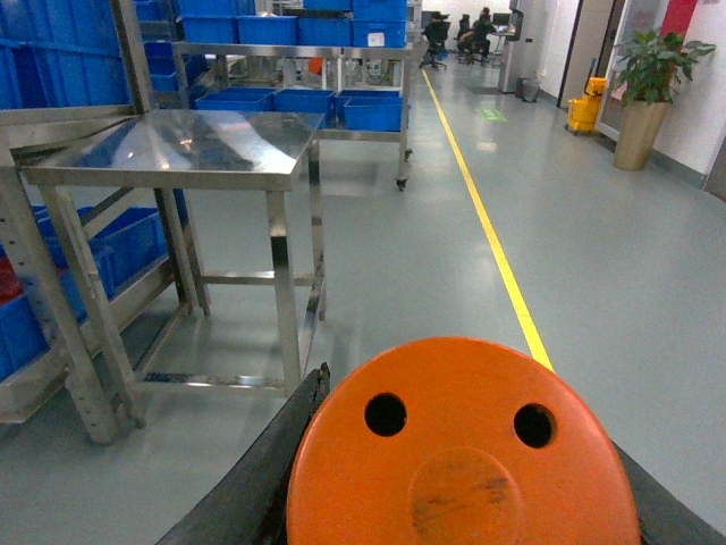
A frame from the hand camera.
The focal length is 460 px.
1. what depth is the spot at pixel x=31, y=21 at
about 1066 millimeters
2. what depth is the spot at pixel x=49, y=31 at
about 1105 millimeters
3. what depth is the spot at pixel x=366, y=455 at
about 65 millimeters
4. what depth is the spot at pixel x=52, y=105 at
about 1146 millimeters
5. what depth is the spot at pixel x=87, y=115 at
about 1216 millimeters
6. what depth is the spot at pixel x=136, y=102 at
about 1385 millimeters
